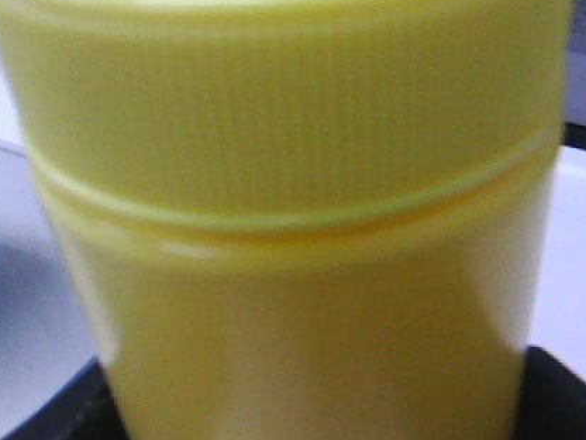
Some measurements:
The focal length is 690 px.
> The point at 213,219 — depth?
6.1 cm.
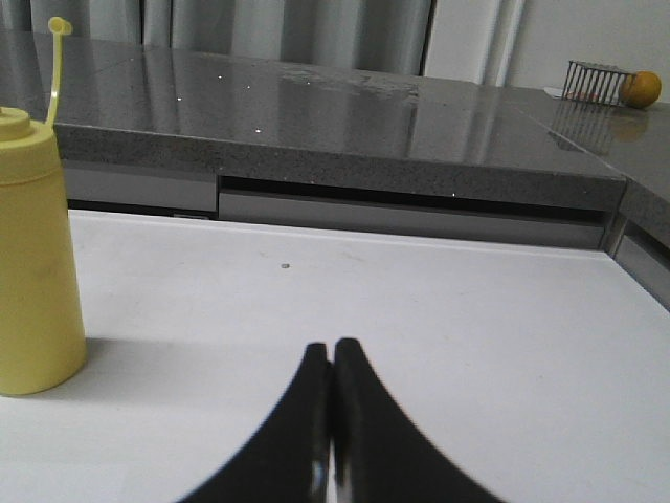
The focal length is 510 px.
> The point at 573,375 — depth?
41.0 cm.
